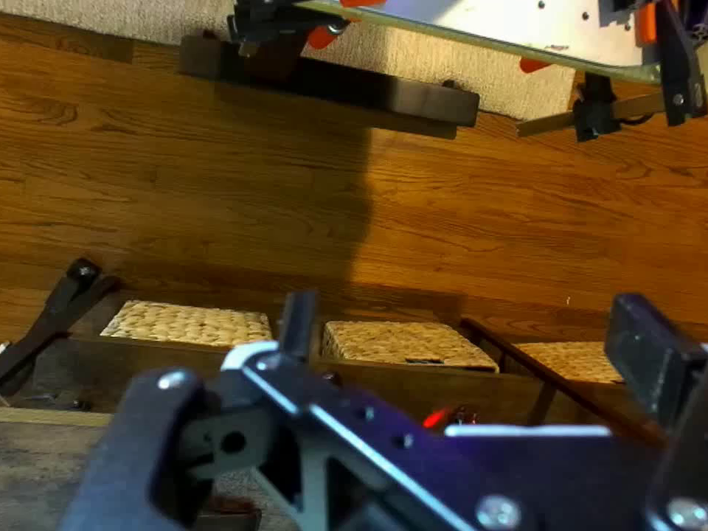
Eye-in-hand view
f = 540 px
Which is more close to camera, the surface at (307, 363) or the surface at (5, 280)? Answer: The surface at (307, 363).
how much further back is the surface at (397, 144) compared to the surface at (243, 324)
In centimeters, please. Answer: It's 21 cm deeper.
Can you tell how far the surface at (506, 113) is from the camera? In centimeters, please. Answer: It's about 135 cm away.
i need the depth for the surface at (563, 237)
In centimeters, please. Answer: About 148 cm.
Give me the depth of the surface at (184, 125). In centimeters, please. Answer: Approximately 123 cm.
